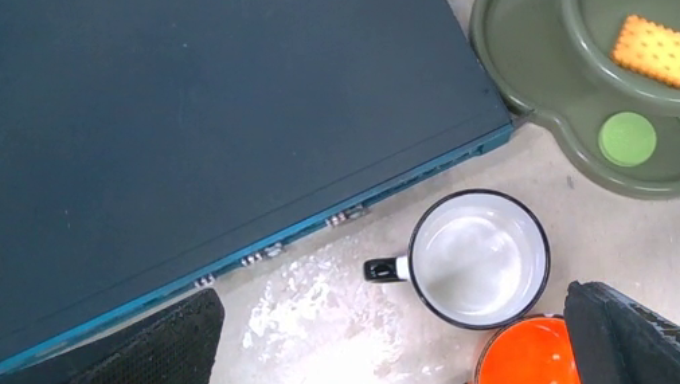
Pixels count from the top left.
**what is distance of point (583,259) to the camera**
around 43.0 centimeters

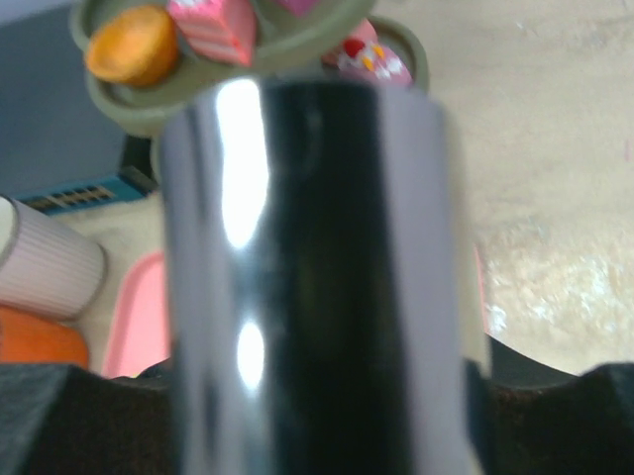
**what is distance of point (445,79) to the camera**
around 38.8 centimeters

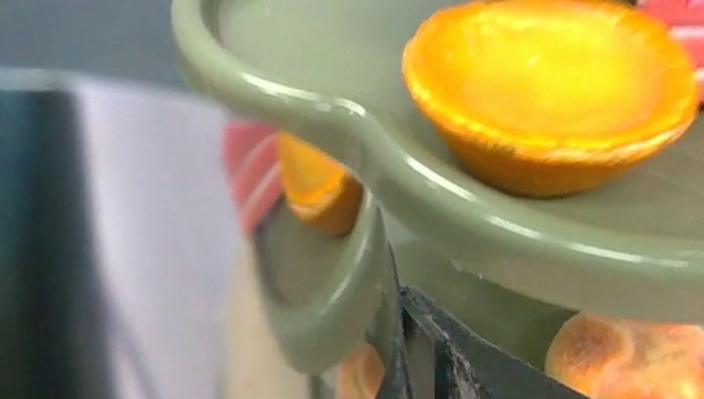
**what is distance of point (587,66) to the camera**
around 16.3 centimeters

